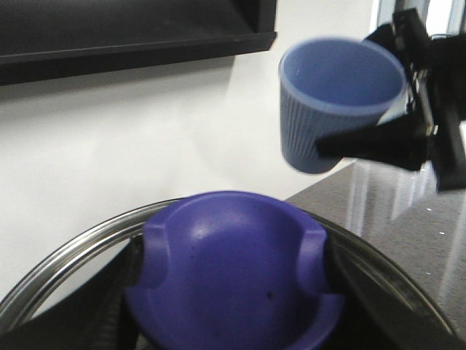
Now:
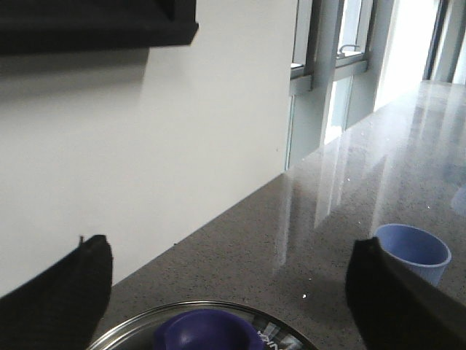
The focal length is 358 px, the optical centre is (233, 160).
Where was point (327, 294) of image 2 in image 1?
hidden
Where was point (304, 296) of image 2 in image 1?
hidden
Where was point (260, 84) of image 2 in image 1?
hidden
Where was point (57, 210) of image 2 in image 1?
[165, 181]
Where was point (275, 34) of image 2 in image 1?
[349, 32]
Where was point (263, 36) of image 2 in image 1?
[337, 35]
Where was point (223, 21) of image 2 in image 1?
[298, 25]
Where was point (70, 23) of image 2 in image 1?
[182, 42]
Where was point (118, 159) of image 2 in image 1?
[209, 144]
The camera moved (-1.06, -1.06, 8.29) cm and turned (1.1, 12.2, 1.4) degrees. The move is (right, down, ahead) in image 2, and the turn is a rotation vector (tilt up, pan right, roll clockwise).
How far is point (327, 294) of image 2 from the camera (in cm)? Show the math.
Match in image 1: hidden, so can't triangulate
Depth by eye ≈ 47.5 cm
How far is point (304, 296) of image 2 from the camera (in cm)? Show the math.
Match in image 1: hidden, so can't triangulate
Depth by eye ≈ 47.1 cm
